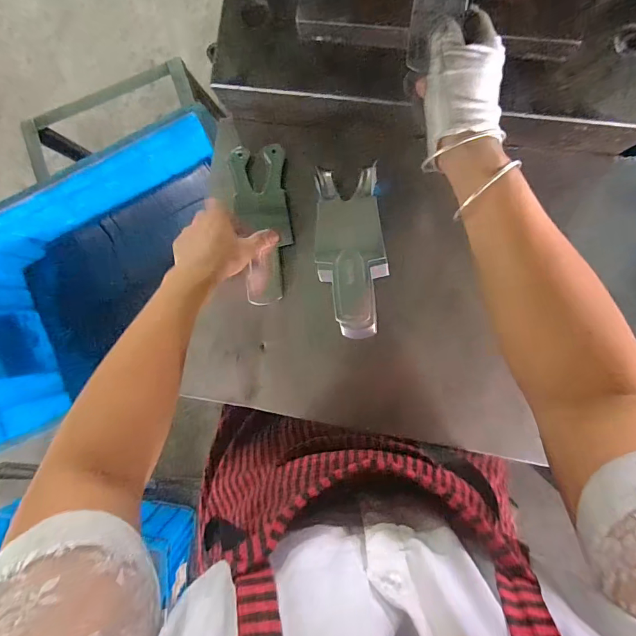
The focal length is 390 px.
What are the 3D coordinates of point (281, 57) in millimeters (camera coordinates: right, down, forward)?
(-39, -279, 390)

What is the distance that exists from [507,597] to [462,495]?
19.1 centimetres

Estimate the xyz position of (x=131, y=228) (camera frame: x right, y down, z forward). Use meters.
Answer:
(-0.300, -0.147, 0.613)

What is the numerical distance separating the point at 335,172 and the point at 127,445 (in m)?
0.35

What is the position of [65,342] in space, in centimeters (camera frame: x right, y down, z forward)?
(-44.1, 3.8, 68.3)

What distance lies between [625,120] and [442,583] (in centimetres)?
42.1

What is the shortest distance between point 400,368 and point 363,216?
17.6cm

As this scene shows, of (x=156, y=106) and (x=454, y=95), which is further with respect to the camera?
(x=156, y=106)

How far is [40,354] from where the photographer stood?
0.66 metres

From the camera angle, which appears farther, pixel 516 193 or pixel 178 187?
pixel 178 187

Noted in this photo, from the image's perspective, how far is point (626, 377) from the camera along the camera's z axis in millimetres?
248

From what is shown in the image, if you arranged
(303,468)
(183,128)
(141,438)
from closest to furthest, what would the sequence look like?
(141,438) < (303,468) < (183,128)

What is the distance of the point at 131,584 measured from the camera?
226 millimetres

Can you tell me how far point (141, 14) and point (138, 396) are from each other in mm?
1462

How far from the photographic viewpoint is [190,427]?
1.19 meters

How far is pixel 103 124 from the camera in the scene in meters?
1.22

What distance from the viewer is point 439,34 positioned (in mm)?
264

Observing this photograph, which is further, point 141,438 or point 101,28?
point 101,28

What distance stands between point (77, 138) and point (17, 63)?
1.186ft

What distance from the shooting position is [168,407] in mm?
337

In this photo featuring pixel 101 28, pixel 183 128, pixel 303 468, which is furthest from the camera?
pixel 101 28

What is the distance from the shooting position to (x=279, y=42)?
1.255 feet

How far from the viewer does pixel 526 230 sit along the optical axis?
26.7 centimetres
